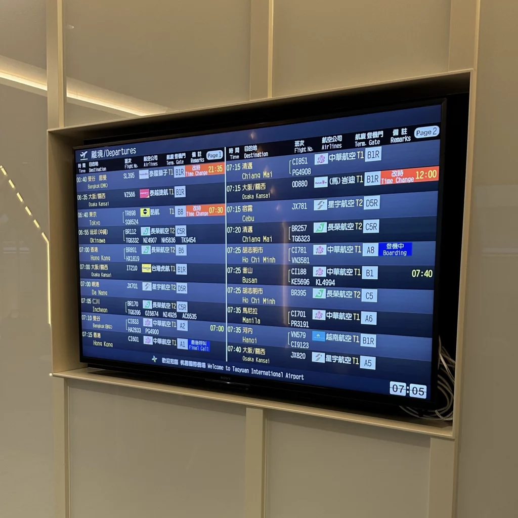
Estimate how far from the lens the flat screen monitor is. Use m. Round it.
2.0 m.

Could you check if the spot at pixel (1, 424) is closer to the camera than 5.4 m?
Yes.

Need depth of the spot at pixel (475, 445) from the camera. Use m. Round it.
1.8 m.

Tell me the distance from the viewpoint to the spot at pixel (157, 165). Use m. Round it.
2.2 m.

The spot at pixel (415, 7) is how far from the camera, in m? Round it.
1.8 m.

